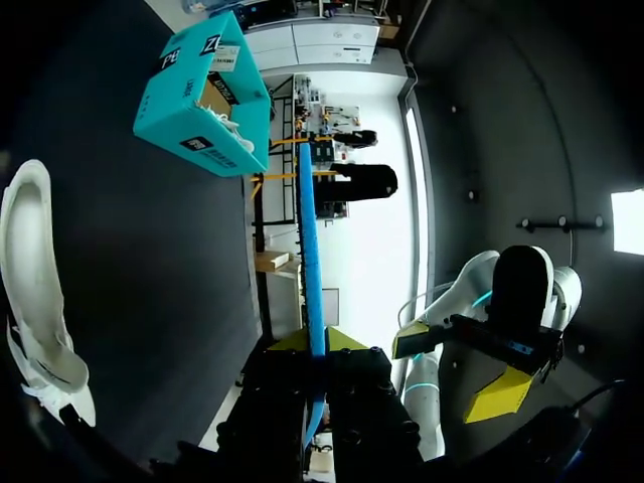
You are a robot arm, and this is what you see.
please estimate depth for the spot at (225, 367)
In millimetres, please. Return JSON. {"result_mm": 541}
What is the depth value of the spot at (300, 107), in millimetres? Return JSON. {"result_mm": 2631}
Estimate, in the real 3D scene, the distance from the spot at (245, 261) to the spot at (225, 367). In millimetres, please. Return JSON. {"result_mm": 421}
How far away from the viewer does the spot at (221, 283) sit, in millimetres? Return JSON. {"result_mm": 599}
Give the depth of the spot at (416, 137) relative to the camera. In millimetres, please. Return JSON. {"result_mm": 2644}
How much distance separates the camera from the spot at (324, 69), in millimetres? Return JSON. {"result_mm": 2360}
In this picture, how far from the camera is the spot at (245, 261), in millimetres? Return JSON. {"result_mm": 813}
